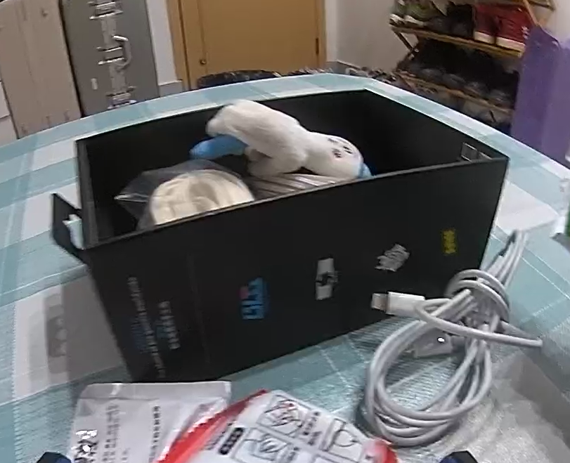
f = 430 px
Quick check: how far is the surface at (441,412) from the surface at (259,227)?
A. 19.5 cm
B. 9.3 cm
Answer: B.
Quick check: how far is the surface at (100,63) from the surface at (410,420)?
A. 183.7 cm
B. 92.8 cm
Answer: A.
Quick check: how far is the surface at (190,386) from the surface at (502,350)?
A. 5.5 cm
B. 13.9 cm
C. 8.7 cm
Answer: B.
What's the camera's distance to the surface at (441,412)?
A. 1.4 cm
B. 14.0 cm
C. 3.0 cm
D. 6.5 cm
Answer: B.
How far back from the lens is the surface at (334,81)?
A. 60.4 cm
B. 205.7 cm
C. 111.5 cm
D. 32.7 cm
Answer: A.
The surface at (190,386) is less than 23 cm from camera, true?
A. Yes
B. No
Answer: A.
